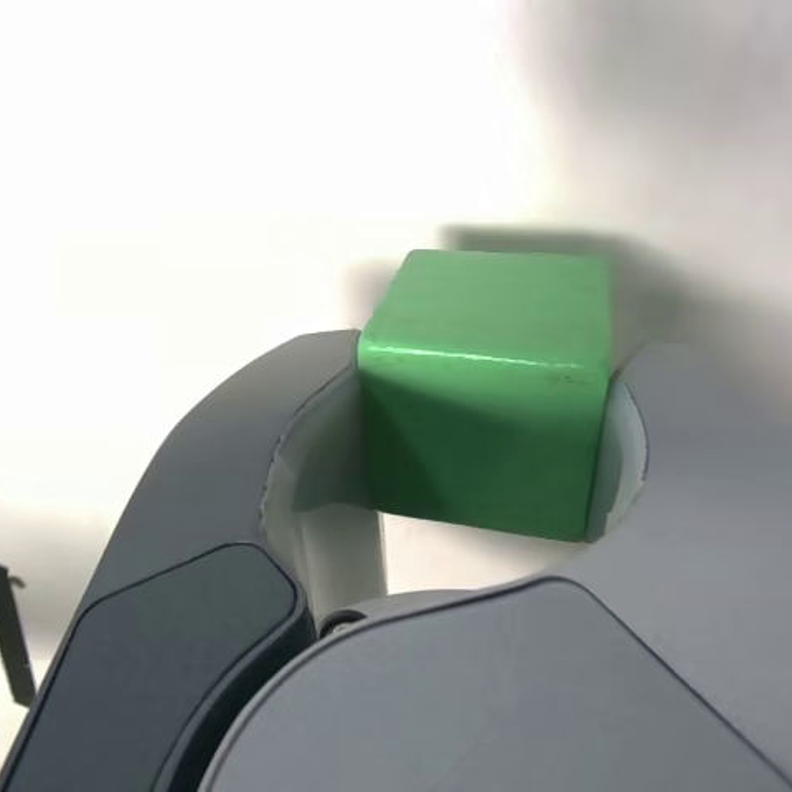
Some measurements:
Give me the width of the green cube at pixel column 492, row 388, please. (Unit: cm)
Around 3.8 centimeters.
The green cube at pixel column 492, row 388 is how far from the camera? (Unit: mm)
Around 99 millimeters.
